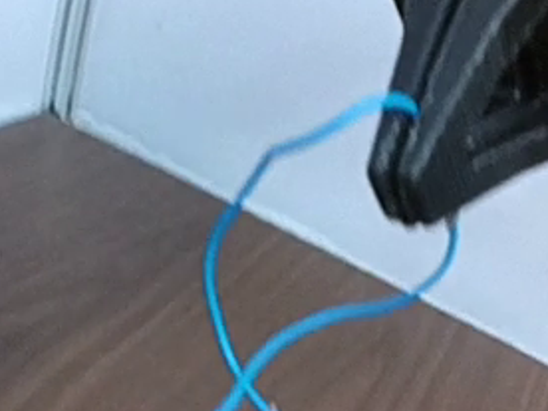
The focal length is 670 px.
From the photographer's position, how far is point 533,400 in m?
0.470

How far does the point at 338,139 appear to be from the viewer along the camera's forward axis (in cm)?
62.2

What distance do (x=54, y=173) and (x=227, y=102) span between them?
18.5cm

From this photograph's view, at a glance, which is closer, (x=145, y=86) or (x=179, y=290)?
(x=179, y=290)

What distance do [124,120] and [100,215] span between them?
0.699 ft

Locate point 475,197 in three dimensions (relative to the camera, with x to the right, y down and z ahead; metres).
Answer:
(0.041, -0.002, 0.131)

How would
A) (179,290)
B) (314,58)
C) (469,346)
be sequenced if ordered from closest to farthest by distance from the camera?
(179,290), (469,346), (314,58)

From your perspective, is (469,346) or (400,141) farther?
(469,346)

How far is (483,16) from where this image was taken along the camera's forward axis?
0.122m

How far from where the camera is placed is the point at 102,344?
0.403m

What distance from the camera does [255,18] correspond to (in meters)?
0.621

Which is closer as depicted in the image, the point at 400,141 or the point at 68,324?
the point at 400,141

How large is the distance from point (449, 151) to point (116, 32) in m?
0.630

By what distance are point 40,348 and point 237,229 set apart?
0.752 feet

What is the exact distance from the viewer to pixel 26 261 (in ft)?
1.491

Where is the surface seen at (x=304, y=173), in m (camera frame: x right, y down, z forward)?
(0.030, -0.031, 0.647)

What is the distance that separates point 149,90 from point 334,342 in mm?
360

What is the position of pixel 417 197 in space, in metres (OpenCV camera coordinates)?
(0.026, -0.002, 0.121)

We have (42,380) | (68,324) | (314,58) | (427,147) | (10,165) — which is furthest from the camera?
(314,58)

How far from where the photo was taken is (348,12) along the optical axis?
57.9 centimetres

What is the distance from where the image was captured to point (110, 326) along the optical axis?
419 mm

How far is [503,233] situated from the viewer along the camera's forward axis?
1.884 feet

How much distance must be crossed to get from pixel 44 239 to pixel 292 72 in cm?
27.5
